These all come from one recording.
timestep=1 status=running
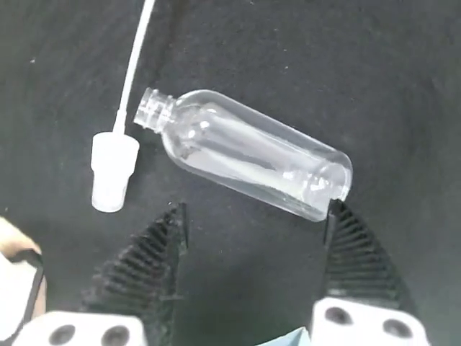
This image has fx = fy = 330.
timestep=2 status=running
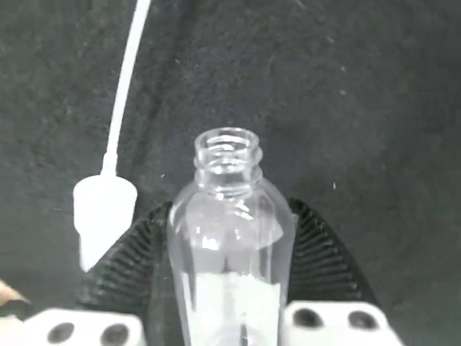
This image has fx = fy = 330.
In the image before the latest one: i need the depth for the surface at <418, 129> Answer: About 20.4 cm
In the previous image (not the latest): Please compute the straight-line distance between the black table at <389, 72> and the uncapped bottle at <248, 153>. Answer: About 9.2 cm
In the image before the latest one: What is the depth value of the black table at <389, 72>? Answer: About 18.7 cm
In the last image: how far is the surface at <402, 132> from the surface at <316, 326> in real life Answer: About 9.3 cm
